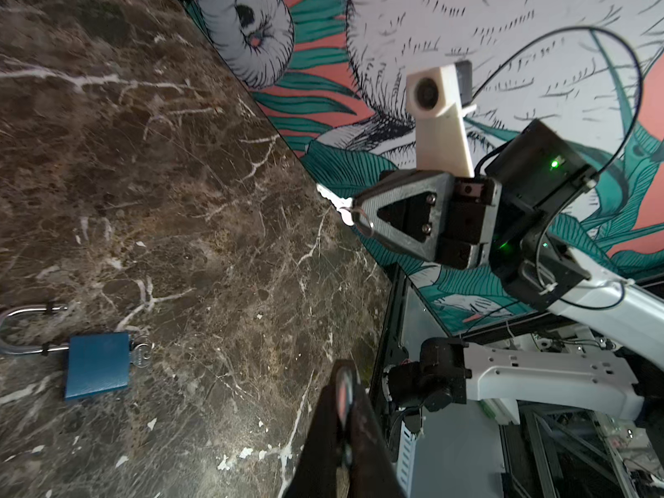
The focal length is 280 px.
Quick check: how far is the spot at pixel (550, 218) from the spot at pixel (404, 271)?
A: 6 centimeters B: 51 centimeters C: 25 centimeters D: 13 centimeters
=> B
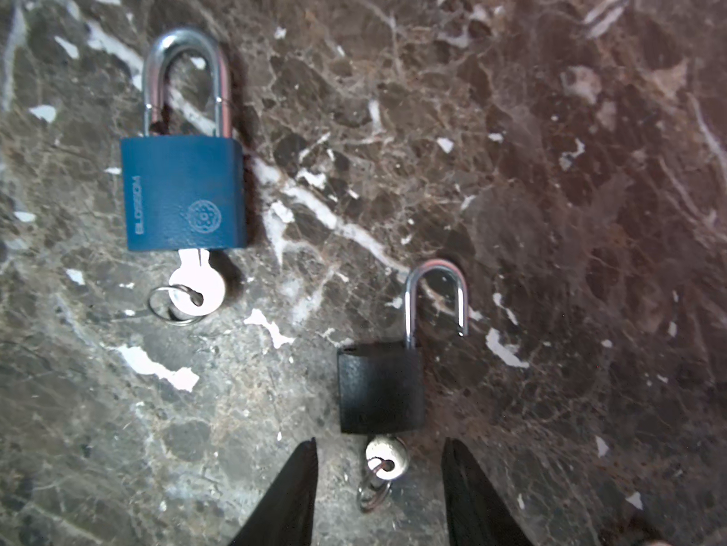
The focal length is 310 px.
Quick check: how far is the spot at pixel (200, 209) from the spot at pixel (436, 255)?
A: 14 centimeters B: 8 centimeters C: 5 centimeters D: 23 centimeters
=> B
